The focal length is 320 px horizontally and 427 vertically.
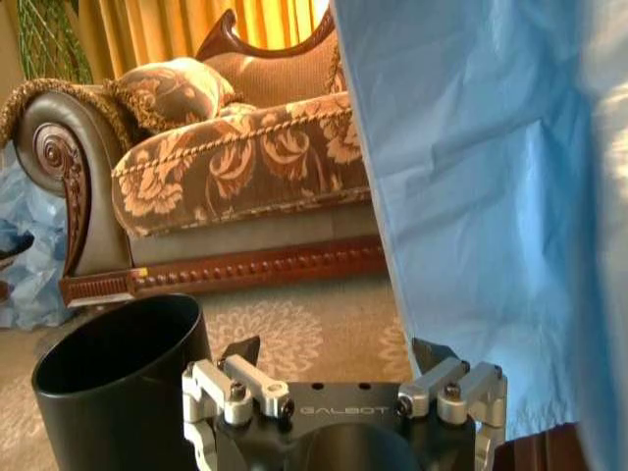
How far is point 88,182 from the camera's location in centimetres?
98.9

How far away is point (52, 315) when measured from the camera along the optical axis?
3.887 ft

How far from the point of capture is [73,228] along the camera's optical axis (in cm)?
102.6

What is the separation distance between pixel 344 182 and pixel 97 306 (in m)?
0.910

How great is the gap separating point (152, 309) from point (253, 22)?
2232 millimetres

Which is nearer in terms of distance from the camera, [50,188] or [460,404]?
[460,404]

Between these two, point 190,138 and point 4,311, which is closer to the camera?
point 190,138

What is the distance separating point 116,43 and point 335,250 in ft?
8.054

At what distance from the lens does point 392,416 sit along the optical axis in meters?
0.135

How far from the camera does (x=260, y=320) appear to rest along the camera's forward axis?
1.017 metres

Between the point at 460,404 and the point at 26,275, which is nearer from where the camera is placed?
the point at 460,404

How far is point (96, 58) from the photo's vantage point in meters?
2.450

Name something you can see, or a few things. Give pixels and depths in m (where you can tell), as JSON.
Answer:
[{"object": "bin", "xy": [113, 393], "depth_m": 0.368}, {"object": "hanging bag", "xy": [471, 197]}]

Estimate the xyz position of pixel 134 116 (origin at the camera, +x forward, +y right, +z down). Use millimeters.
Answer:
(1054, -604, -313)

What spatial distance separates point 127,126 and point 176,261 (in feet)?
1.197

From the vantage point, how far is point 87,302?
1.070 m

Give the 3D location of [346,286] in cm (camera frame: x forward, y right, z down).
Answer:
(108.8, 10.2, 11.3)

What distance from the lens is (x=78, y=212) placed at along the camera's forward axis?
1.011 meters
